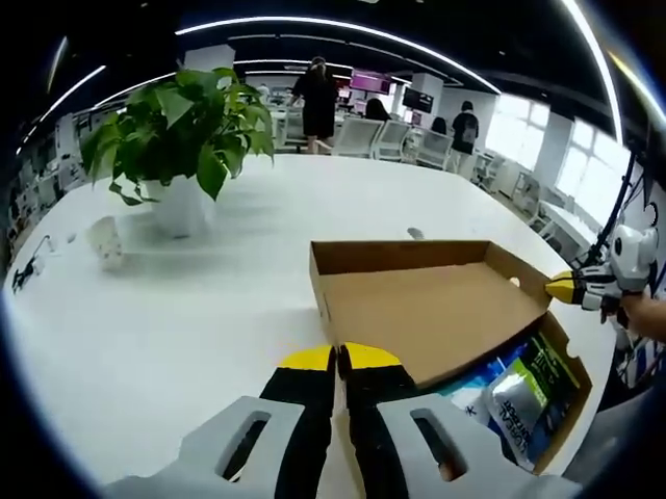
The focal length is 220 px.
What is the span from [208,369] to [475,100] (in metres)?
6.964

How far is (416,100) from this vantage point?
3.021 m

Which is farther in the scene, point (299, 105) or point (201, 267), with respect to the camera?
point (299, 105)

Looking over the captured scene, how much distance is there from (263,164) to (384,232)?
1.676 feet

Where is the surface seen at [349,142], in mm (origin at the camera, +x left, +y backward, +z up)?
(-76, -1899, 979)

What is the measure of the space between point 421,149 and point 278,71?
4.947m

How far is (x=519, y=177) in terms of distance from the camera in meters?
3.505

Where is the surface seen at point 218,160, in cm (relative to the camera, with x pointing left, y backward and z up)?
(15.9, -23.7, 11.2)

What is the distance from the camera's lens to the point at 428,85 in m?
4.826

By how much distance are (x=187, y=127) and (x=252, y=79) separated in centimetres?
669.3

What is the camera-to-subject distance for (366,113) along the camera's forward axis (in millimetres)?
2534

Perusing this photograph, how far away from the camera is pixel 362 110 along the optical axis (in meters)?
2.841

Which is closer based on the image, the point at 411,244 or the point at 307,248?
the point at 411,244

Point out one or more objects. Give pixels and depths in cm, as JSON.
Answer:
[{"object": "potted plant", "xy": [182, 140], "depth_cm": 20.9}, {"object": "white table", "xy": [156, 312], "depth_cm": 21.1}]

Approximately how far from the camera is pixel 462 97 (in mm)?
4509

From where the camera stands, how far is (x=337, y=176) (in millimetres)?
677

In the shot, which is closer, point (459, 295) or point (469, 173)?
point (459, 295)

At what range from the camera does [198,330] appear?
0.213 m
